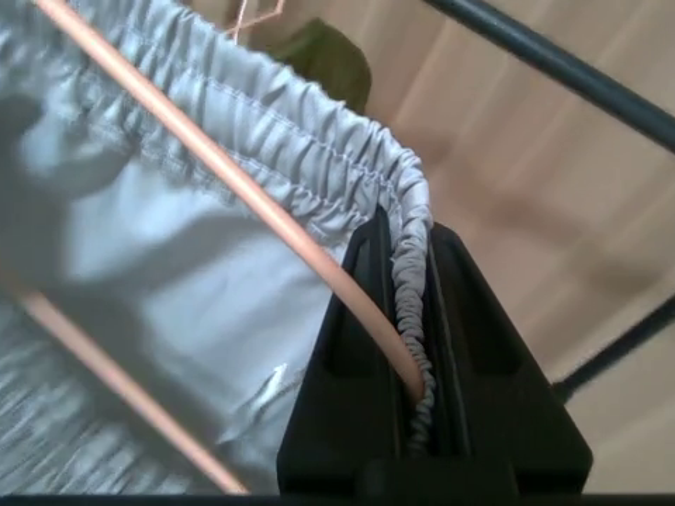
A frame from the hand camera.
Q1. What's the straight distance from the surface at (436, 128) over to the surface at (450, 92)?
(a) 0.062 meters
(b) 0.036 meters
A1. a

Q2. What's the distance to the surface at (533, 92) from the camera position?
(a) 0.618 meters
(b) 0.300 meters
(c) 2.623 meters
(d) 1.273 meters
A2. a

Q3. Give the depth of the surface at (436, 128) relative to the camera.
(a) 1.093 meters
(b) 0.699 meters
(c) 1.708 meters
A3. b

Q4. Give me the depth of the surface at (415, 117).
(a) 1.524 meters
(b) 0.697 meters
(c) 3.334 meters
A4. b

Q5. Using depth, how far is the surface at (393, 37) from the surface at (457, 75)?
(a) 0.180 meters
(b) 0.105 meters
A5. b

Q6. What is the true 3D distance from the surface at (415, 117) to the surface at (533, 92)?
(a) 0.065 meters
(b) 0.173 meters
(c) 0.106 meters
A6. b

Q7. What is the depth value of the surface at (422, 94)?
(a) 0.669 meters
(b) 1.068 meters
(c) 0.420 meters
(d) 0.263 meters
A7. a

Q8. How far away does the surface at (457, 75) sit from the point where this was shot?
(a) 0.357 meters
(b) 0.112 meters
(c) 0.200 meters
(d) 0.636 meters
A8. d

